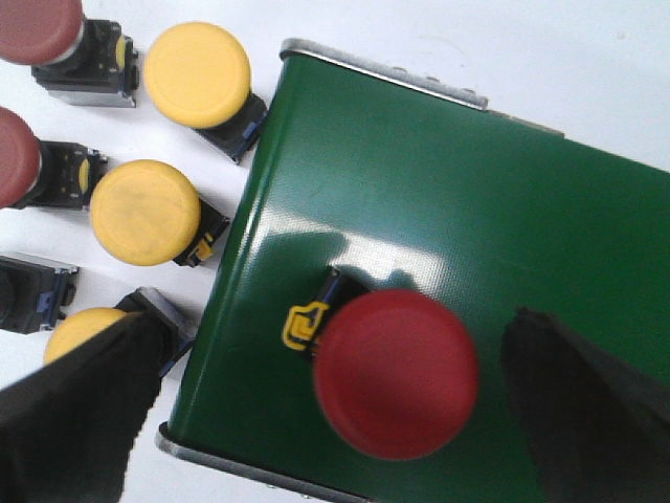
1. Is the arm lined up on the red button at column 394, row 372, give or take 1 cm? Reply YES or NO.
NO
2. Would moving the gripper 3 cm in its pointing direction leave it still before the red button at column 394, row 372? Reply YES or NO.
NO
